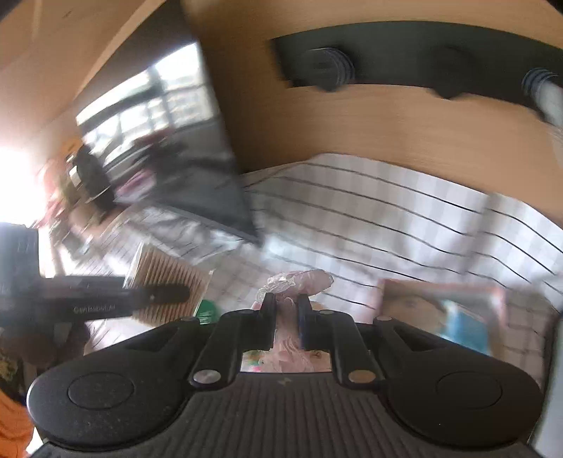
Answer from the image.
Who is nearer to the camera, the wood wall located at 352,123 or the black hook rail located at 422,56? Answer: the black hook rail
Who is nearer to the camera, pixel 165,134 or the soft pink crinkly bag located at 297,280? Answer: the soft pink crinkly bag located at 297,280
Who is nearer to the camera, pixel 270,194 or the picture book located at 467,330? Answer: the picture book located at 467,330
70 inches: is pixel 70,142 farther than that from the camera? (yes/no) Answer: no
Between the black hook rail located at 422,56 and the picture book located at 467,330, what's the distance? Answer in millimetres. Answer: 318 millimetres
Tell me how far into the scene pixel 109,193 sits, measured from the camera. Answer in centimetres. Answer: 84.2 centimetres
